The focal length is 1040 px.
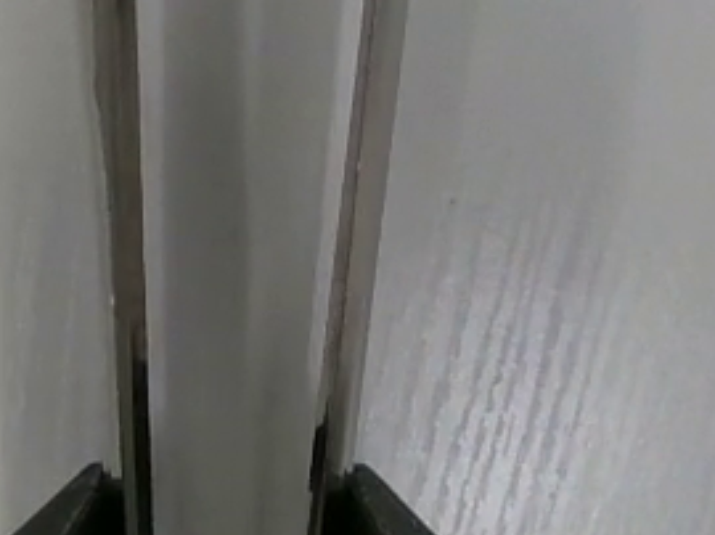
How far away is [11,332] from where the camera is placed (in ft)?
0.453

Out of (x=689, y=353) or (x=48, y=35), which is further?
(x=689, y=353)

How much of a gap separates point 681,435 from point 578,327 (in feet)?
0.076

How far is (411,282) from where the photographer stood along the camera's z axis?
145mm

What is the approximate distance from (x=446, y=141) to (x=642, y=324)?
0.039 m

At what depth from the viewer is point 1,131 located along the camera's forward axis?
5.28 inches

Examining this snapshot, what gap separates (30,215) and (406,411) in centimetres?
5.9

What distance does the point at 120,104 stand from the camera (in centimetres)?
13.6

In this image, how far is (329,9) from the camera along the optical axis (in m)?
0.138

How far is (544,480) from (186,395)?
54mm

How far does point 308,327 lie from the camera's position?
14.4cm

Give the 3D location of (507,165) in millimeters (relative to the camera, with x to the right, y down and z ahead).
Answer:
(20, -14, 145)

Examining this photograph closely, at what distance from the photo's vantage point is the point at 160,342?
0.141 meters

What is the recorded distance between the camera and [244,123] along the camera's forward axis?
0.455 ft

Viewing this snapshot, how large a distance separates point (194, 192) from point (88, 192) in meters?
0.014

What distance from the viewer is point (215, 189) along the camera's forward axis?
13.9cm

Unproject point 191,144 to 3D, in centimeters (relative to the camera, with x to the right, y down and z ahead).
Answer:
(-2.2, -1.6, 13.8)

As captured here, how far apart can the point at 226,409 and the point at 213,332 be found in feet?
0.037

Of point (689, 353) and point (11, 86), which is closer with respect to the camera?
point (11, 86)

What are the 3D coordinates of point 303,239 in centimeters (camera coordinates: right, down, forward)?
(-0.8, -0.4, 14.2)
